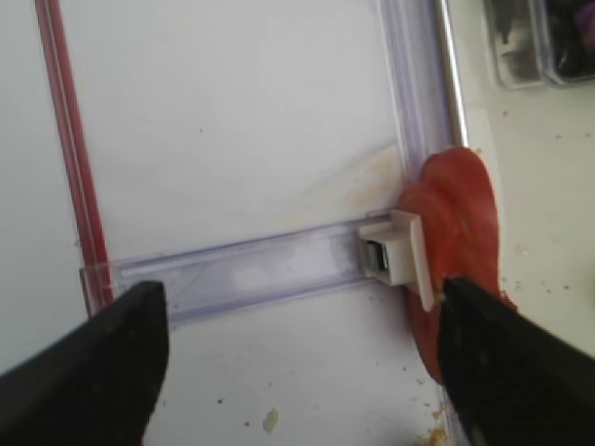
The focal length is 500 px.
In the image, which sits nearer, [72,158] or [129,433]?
[129,433]

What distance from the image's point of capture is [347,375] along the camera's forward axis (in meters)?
0.269

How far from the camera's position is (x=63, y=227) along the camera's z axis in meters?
0.239

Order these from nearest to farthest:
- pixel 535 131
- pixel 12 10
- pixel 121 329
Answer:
pixel 121 329 < pixel 12 10 < pixel 535 131

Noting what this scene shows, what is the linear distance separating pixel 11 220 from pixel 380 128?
0.601ft

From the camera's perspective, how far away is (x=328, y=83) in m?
0.254

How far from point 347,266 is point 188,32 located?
14.1 centimetres

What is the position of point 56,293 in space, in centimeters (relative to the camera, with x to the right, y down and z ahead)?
(-11.4, 3.3, 24.1)

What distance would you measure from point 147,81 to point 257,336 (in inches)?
5.39

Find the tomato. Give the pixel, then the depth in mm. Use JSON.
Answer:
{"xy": [454, 244], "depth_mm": 208}

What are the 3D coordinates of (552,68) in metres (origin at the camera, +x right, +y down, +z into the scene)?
(0.115, -0.070, 0.225)

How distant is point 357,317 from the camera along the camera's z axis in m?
0.267

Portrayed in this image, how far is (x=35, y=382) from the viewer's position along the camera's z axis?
7.6 centimetres

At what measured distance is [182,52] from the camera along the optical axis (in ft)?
0.793

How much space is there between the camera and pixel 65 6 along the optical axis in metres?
0.232

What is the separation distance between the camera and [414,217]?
0.719 feet

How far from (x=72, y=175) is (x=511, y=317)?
0.207 metres

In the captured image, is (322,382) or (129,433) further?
(322,382)
